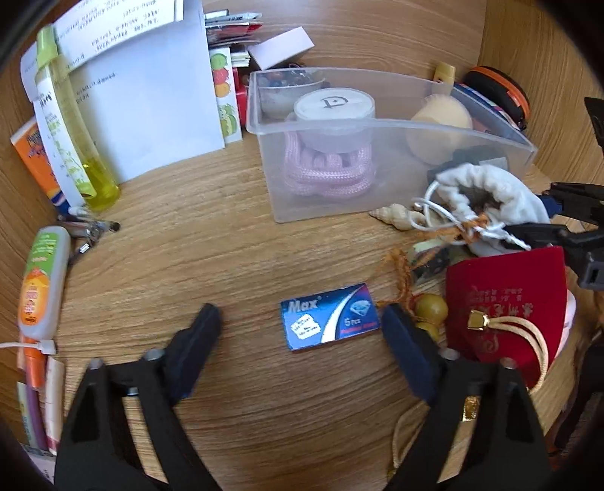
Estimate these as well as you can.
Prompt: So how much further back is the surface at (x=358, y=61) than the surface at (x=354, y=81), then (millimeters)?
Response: roughly 75 millimeters

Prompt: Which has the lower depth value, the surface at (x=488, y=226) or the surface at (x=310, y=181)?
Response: the surface at (x=488, y=226)

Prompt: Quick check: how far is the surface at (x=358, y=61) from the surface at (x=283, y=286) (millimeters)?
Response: roughly 371 millimeters

